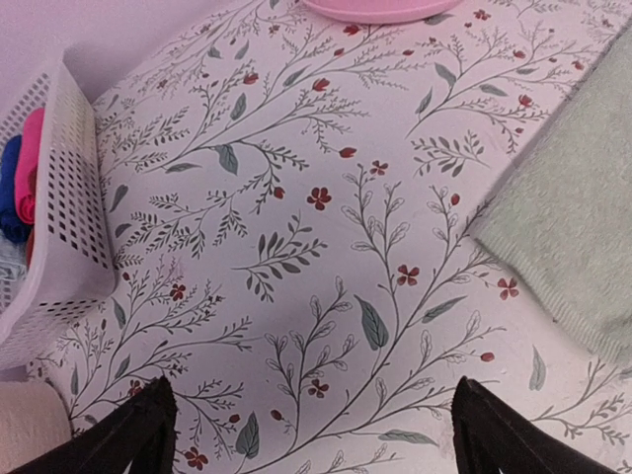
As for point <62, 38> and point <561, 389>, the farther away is point <62, 38>.
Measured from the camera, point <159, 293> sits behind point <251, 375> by 4.2 cm.
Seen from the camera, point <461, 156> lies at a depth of 20.8 cm.
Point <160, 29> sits 36.5 cm from the camera.
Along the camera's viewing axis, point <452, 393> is 16.5 cm out.
